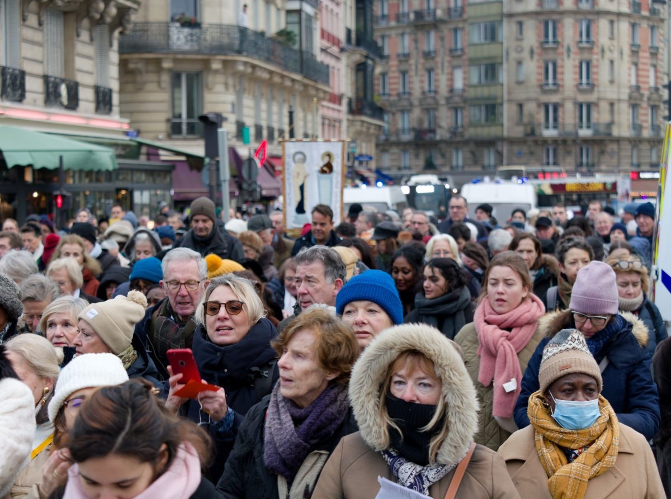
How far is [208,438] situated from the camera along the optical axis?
3283 millimetres

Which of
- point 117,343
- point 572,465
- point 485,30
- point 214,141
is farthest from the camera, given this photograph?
point 485,30

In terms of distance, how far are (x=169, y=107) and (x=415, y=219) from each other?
21.5m

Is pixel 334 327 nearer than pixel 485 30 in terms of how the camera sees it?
Yes

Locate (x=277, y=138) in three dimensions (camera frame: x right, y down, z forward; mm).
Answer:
(-2295, -4391, 38844)

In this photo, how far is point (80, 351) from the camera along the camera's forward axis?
5.21m

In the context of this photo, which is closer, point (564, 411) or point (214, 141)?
point (564, 411)

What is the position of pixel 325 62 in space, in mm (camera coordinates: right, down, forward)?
(-475, -9085, 47500)

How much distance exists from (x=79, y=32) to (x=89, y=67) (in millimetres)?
967

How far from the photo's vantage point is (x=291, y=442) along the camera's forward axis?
393 cm

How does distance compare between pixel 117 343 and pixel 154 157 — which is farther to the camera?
pixel 154 157

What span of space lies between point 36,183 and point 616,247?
14.6 m

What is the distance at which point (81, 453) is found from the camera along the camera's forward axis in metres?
2.85

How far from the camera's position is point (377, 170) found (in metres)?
58.9

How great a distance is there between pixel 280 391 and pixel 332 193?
9858mm

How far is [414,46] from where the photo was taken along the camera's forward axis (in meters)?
75.5

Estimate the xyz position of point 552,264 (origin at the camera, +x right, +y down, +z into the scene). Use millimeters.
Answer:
(2076, 145, 9383)

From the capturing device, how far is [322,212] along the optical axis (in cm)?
984

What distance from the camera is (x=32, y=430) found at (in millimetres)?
3979

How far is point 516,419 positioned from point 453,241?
169 inches

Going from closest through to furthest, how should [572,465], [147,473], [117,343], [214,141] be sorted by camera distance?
1. [147,473]
2. [572,465]
3. [117,343]
4. [214,141]

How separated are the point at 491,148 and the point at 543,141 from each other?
4004mm

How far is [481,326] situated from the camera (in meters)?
6.11
